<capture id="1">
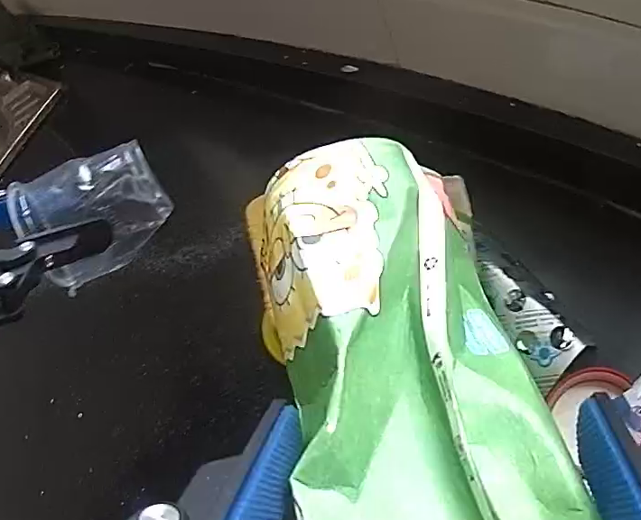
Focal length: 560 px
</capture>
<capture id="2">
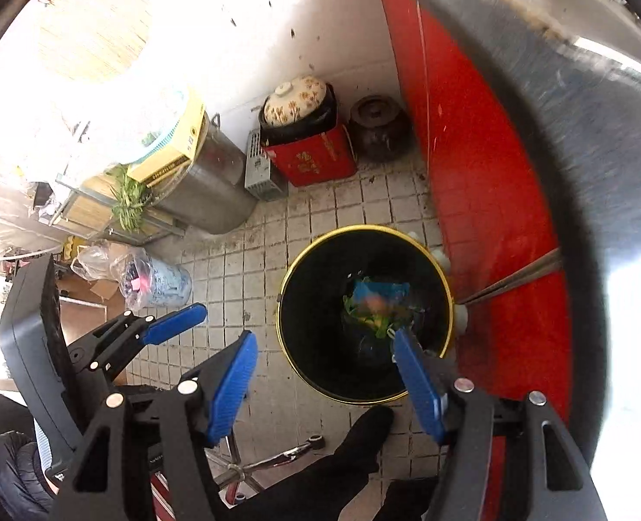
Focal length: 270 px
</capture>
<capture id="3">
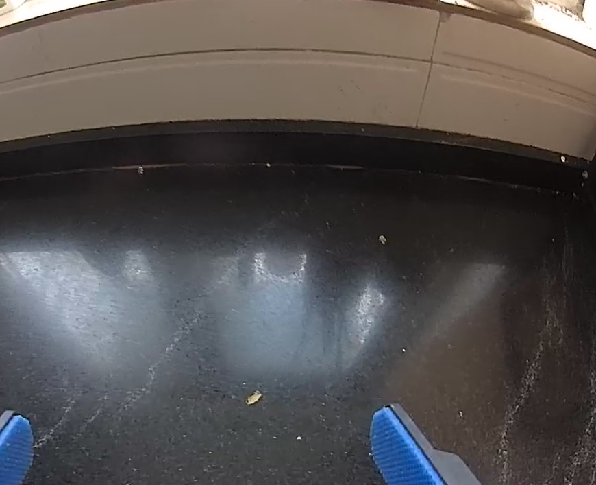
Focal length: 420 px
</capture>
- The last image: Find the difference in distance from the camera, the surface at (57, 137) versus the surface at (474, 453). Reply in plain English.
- Depth-wise, the surface at (57, 137) exceeds the surface at (474, 453) by 11.7 cm.
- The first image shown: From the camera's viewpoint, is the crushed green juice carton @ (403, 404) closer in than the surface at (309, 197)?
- yep
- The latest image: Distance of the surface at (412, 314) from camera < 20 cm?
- nope
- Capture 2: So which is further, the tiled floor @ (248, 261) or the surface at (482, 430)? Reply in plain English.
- Looking at the tiled floor @ (248, 261) and the surface at (482, 430), the one further back is the tiled floor @ (248, 261).
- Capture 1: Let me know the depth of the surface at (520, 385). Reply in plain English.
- The depth at the surface at (520, 385) is 11.0 cm.
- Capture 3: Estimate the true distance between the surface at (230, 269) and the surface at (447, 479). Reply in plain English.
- The distance of the surface at (230, 269) from the surface at (447, 479) is about 26.6 cm.
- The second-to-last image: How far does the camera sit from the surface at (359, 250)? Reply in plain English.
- The camera sees the surface at (359, 250) at a depth of 43.3 cm.
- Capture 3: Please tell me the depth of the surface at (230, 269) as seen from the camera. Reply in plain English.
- In camera coordinates, the surface at (230, 269) has a depth of 32.8 cm.
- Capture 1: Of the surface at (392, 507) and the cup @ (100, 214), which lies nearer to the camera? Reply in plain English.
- Out of the surface at (392, 507) and the cup @ (100, 214), closest to the camera is the surface at (392, 507).
